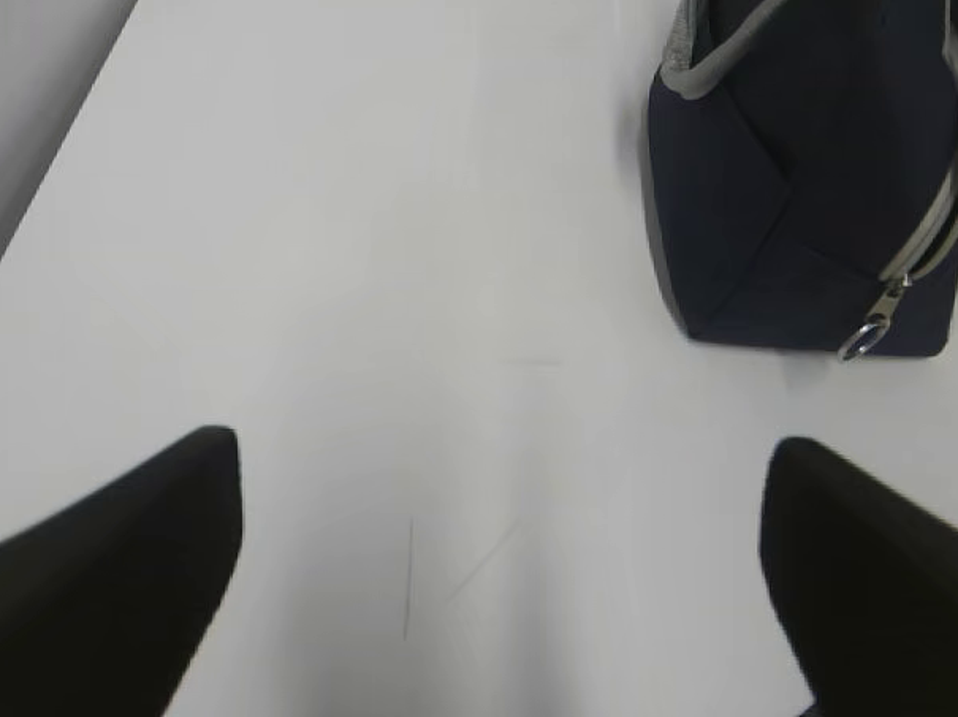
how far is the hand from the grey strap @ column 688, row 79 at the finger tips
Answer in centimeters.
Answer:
About 33.8cm
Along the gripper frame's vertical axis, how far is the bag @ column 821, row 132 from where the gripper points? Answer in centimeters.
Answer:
2.5cm up
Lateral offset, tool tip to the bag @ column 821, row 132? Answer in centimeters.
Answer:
13.2cm to the right
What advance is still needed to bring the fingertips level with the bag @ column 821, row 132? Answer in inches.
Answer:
About 9.1in
